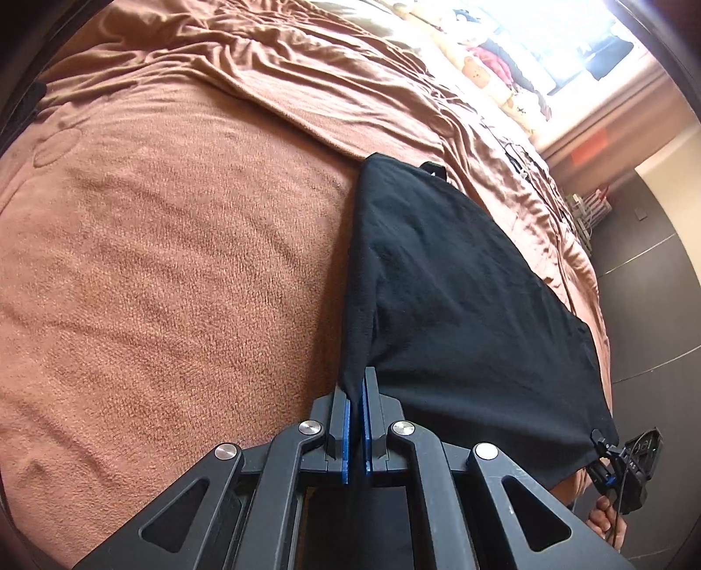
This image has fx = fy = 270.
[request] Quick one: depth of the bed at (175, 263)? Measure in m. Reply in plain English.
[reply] Measured from the camera, the bed at (175, 263) is 0.124 m away.
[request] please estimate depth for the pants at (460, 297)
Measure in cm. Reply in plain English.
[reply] The camera is separated from the pants at (460, 297) by 18.4 cm.
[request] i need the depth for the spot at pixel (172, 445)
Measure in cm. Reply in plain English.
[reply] Relative to the camera, the spot at pixel (172, 445) sits at a depth of 9.1 cm.
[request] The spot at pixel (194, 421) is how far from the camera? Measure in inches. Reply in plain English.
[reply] The camera sees the spot at pixel (194, 421) at a depth of 4.0 in.
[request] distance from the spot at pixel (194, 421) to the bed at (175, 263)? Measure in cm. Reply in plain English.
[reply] The Euclidean distance from the spot at pixel (194, 421) to the bed at (175, 263) measures 8.3 cm.
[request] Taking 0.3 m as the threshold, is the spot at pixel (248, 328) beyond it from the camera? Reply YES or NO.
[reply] NO
